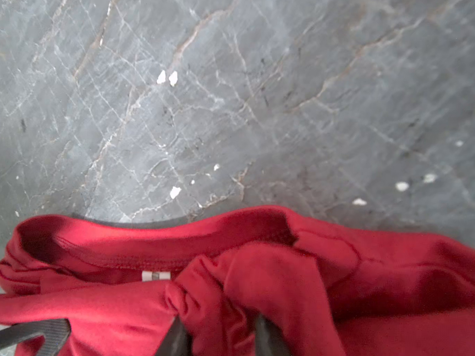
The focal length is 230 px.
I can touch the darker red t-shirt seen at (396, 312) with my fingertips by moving 59 millimeters to the right, 18 millimeters up and 10 millimeters back.
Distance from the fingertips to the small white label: 48 millimeters.
